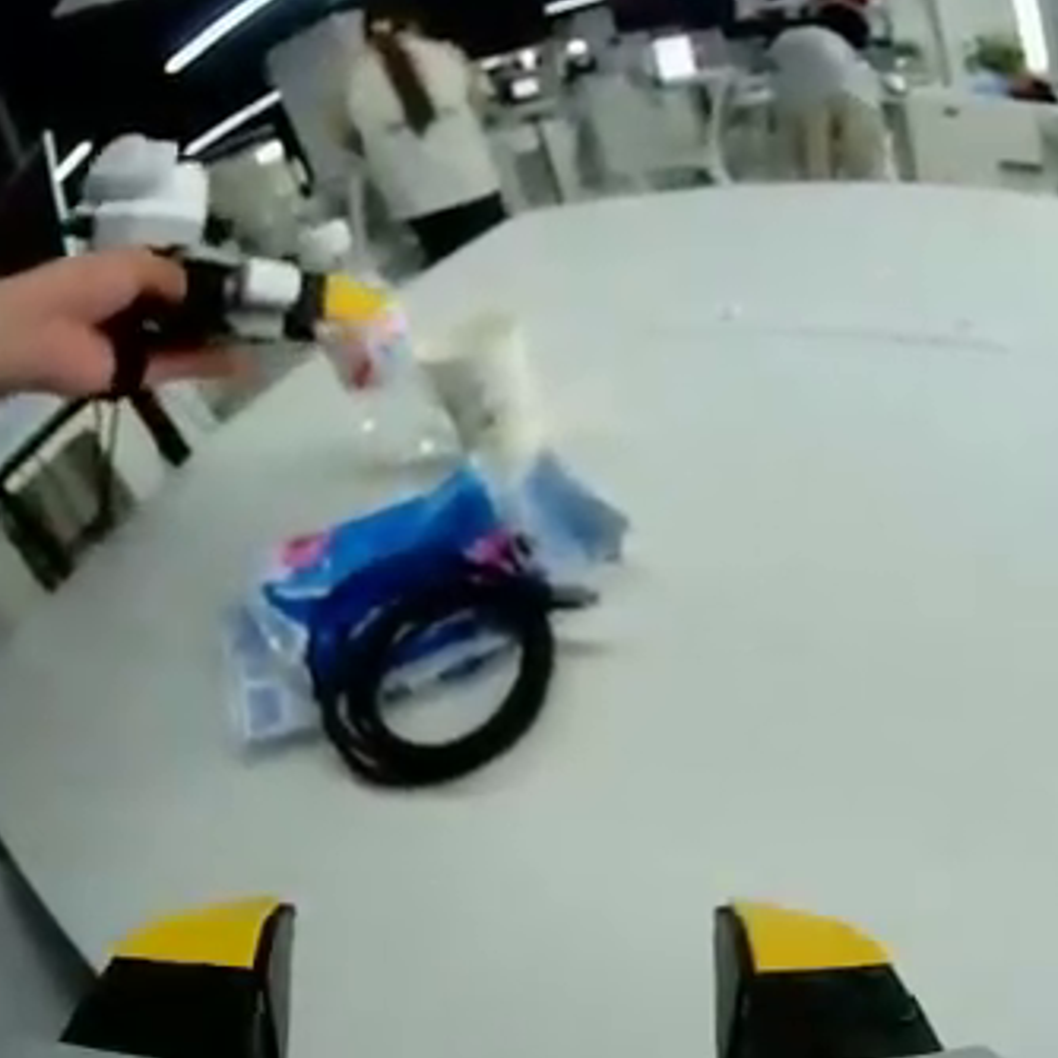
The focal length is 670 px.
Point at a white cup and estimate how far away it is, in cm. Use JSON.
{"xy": [473, 362], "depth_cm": 37.0}
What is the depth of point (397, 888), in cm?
23.0
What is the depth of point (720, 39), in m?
2.220
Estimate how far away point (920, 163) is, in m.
1.973
